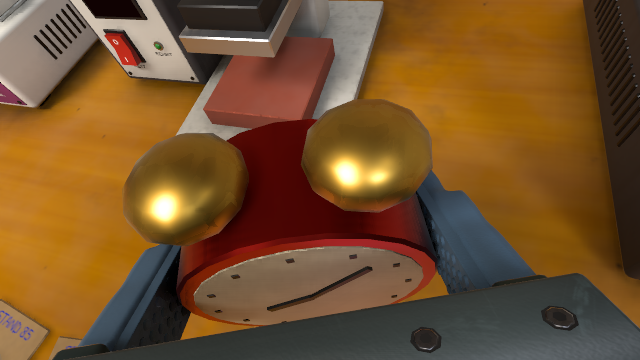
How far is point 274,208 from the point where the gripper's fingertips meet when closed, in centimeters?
6.5

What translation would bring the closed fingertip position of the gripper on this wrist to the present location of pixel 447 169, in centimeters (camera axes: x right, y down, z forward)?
(10.3, -1.8, 11.4)

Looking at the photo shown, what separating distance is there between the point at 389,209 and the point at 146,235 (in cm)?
6.1

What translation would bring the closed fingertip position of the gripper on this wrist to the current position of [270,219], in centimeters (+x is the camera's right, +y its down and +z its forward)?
(-0.6, -0.1, -6.6)

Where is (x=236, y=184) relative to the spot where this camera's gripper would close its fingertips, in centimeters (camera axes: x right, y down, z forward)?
(-1.5, -0.9, -6.5)

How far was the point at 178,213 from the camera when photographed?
81 mm

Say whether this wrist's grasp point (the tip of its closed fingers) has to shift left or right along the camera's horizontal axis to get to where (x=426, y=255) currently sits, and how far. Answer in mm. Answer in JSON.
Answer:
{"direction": "right", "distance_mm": 36}

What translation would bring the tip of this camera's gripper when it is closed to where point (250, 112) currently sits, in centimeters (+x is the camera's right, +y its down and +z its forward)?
(-5.1, -6.5, 13.4)

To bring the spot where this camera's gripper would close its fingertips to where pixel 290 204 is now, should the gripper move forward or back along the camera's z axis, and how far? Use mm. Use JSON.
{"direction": "back", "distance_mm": 65}

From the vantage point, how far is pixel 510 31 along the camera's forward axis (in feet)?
1.099

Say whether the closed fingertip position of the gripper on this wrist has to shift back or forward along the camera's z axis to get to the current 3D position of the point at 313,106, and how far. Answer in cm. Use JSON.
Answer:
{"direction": "forward", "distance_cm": 14.5}

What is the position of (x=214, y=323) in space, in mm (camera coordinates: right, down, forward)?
(-70, 95, 232)

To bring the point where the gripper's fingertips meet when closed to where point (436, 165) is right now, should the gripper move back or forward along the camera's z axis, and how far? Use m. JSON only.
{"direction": "forward", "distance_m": 0.117}

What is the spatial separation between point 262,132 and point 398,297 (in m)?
0.078

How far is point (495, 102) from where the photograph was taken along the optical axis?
0.293 meters

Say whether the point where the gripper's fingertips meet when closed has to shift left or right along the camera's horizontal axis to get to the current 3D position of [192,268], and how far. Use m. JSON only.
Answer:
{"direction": "left", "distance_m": 0.028}

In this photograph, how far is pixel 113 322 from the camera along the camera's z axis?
92mm

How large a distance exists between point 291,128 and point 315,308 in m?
0.068

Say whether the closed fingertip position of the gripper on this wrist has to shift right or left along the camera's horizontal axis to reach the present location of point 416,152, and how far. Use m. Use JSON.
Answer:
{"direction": "right", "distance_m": 0.028}

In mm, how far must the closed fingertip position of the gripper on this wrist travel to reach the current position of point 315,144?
70
